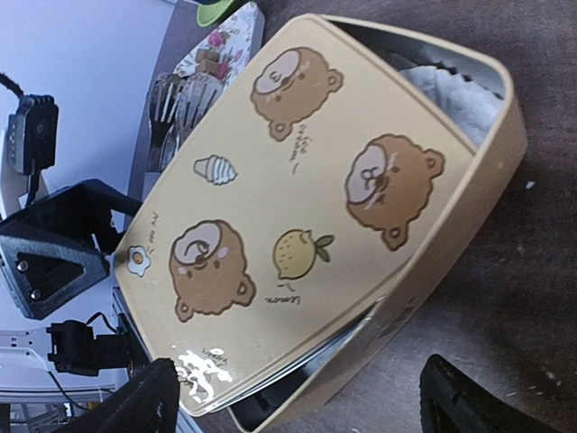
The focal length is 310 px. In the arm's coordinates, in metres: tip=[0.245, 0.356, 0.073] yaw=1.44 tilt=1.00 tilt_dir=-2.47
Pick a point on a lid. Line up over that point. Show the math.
Lid: pixel (289, 211)
Going straight down, the gripper lands at: (349, 361)
Gap right in the image ≈ -0.012 m
Gap up in the image ≈ 0.060 m
Image right, in the arm's axes = (cos(yaw), sin(yaw)) = (cos(1.44), sin(1.44)) = (0.130, 0.991)
Image up, in the arm's axes = (-sin(yaw), cos(yaw)) = (-0.991, 0.130)
Move = gap right · image right + gap up · image up = -0.012 · (0.130, 0.991) + 0.060 · (-0.991, 0.130) = (-0.061, -0.004) m
Goal = tip + move = (0.245, 0.356) + (-0.061, -0.004) = (0.184, 0.352) m
Distance to move = √((-0.061)² + (-0.004)²) = 0.061 m
Already lined up (within 0.02 m)? 0.061 ≥ 0.02, so no
